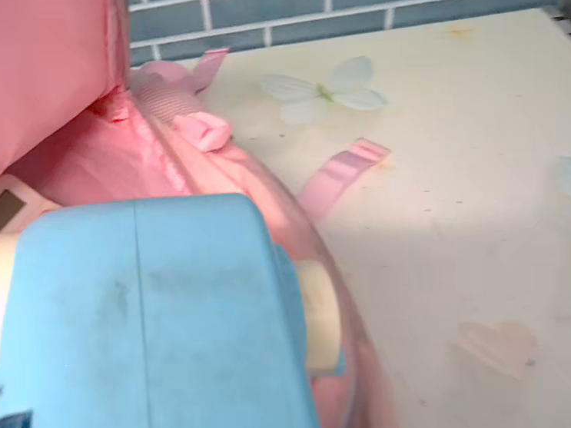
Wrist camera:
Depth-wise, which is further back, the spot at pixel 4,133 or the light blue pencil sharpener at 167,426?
The spot at pixel 4,133
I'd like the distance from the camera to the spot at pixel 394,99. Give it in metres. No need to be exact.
About 0.49 metres
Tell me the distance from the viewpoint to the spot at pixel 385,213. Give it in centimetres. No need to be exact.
About 40 centimetres
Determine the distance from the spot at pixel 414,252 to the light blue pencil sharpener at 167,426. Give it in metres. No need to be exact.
About 0.31 metres
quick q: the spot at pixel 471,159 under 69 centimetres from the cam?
Yes
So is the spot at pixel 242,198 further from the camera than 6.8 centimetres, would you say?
Yes
